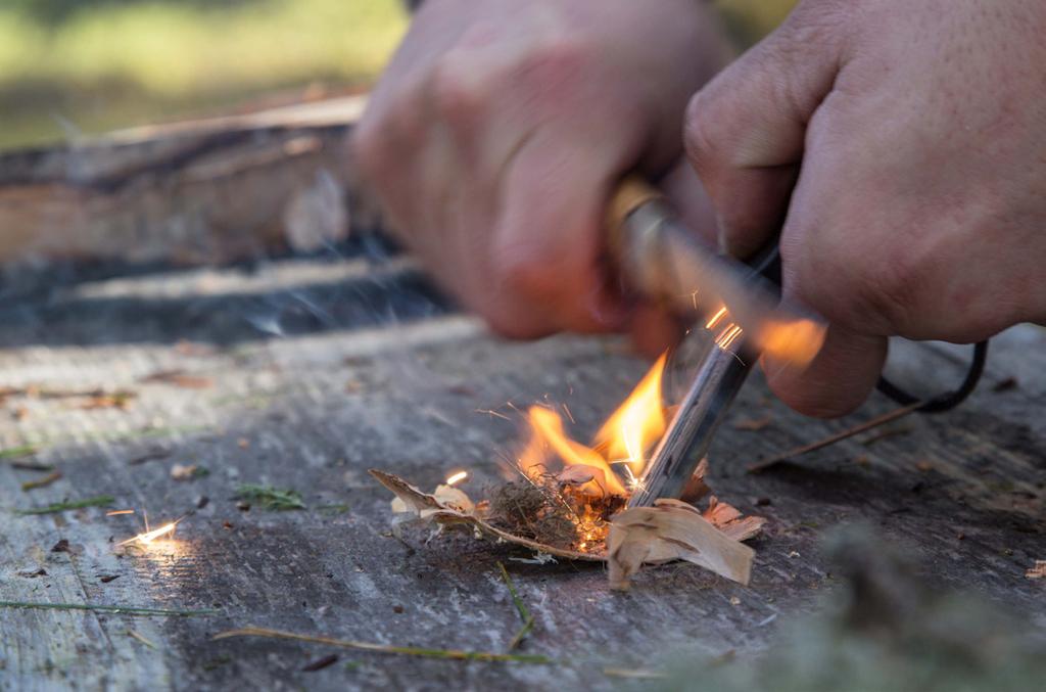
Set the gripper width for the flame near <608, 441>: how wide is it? 32 millimetres
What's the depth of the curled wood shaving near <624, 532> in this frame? 332 millimetres
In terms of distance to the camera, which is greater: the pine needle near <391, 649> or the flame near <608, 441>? the flame
